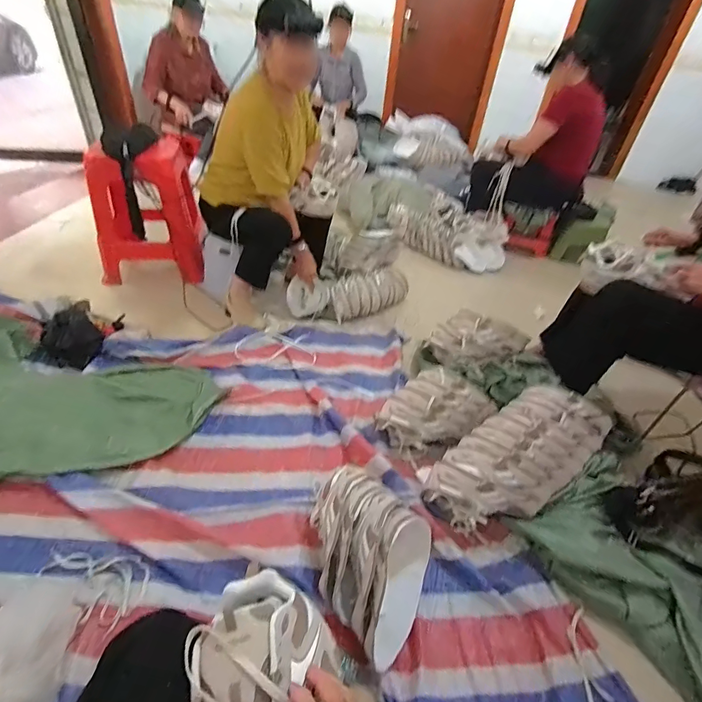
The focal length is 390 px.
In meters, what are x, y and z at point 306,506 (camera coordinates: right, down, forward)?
(-0.105, 0.363, 0.911)

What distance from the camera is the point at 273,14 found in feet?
3.605

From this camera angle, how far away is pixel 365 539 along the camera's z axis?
747 millimetres

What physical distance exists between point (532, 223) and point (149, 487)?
205.4 centimetres

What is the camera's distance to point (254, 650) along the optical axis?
0.392m

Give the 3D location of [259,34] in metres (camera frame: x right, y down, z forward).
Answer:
(-0.262, -0.908, 1.121)

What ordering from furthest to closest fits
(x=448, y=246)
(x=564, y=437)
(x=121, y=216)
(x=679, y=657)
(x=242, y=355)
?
(x=448, y=246) → (x=121, y=216) → (x=242, y=355) → (x=564, y=437) → (x=679, y=657)

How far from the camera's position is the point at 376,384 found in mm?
1257

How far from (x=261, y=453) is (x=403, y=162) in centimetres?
224.7

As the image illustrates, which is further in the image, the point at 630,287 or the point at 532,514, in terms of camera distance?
the point at 630,287

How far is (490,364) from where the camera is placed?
124.2 cm

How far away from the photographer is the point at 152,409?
1.049 meters

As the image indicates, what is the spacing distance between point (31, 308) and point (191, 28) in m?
1.732

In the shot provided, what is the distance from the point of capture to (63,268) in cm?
169.8

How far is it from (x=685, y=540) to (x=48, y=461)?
4.810ft

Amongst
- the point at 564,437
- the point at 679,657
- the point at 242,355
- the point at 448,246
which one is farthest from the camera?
the point at 448,246

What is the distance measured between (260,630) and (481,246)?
1.919m

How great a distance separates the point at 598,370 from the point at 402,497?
2.176 ft

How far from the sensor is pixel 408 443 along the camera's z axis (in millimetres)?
1048

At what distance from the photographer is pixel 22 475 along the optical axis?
2.853 feet

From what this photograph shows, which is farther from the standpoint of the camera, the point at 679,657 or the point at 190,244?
the point at 190,244

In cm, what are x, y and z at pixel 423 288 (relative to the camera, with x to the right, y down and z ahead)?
(34.0, -29.3, 183.6)
